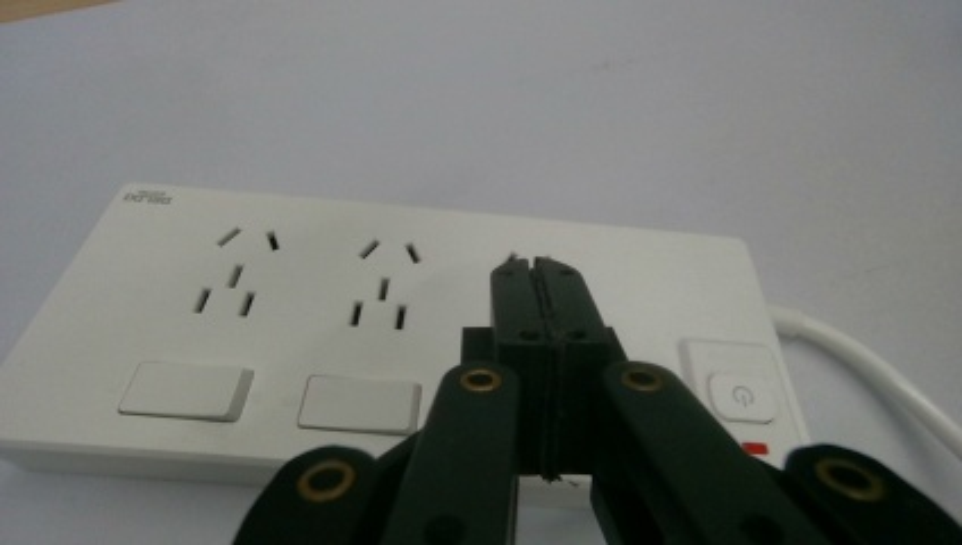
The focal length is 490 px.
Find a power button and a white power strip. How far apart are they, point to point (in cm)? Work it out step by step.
Power button: at (743, 400), depth ≈ 13.2 cm
White power strip: at (241, 337), depth ≈ 13.3 cm
Gap in the image plane ≈ 13.7 cm
Depth gap = 13.3 − 13.2 = 0.1 cm
Total distance = √(gap in the image plane² + depth gap²) = √(13.7² + 0.1²) = 13.7 cm
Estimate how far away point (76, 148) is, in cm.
20.0
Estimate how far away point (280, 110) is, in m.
0.223
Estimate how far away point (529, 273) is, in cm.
10.7
